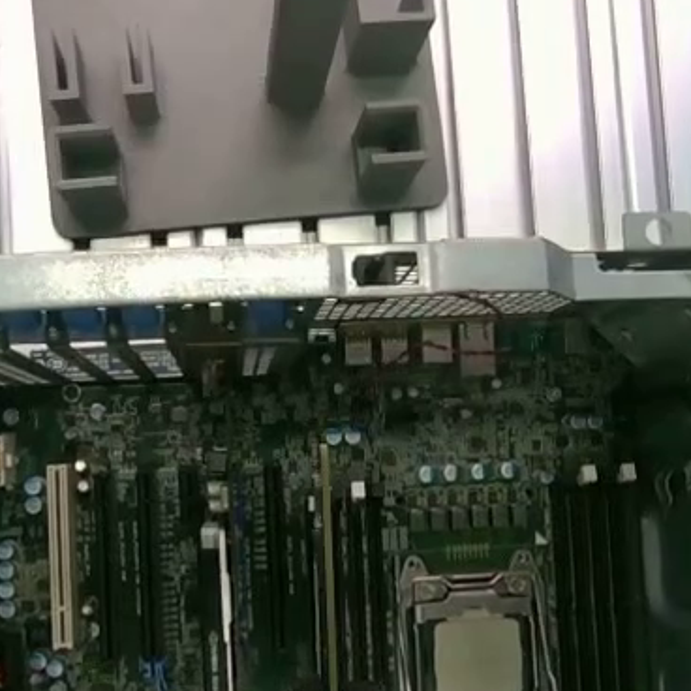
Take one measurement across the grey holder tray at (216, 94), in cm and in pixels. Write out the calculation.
Actual span ≈ 20.3 cm
Edges: (43, 105), (433, 72)
Apparent span = √((433 − 43)² + (105 − 72)²) = 391 px
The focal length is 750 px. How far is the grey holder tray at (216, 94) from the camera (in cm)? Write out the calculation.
Depth = focal length × actual span ÷ apparent span = 750 × 20.3 ÷ 391 = 38.9 cm
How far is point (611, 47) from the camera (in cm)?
41.0
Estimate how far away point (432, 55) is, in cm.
39.9
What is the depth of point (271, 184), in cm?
38.7
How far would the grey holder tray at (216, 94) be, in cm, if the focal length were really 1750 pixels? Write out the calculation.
Depth = focal length × actual span ÷ apparent span = 1750 × 20.3 ÷ 391 = 90.9 cm
